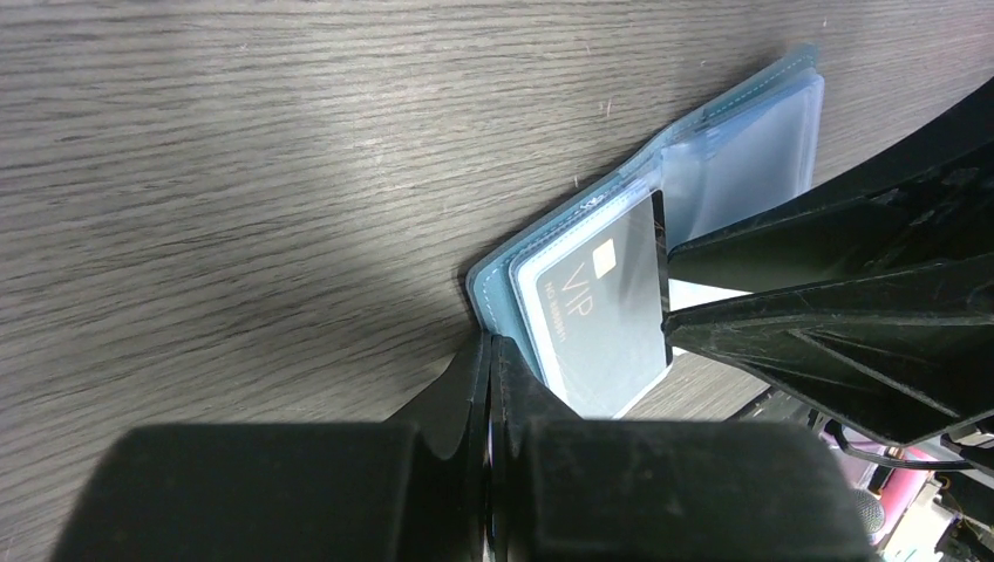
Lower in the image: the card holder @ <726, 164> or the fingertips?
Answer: the fingertips
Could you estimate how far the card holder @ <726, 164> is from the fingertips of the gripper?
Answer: 4.2 inches
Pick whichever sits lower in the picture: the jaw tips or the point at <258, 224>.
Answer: the jaw tips
